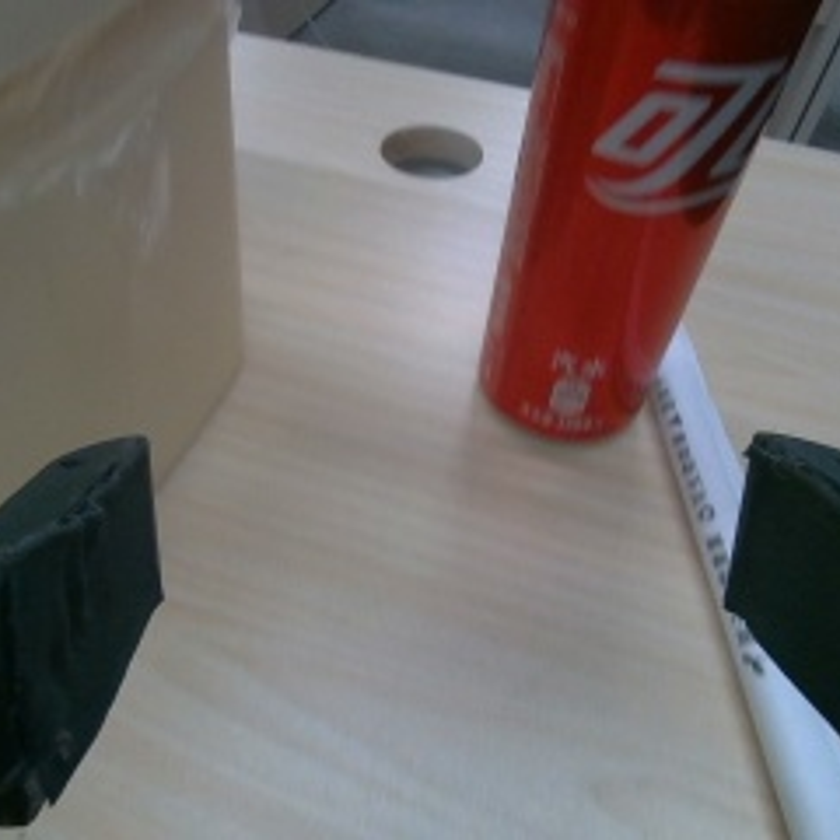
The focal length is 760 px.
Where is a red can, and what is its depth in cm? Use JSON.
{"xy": [659, 78], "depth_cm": 15.8}
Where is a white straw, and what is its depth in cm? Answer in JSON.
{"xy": [834, 789], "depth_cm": 17.3}
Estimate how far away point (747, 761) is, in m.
0.187
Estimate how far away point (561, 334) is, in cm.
21.3
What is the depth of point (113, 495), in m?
0.082
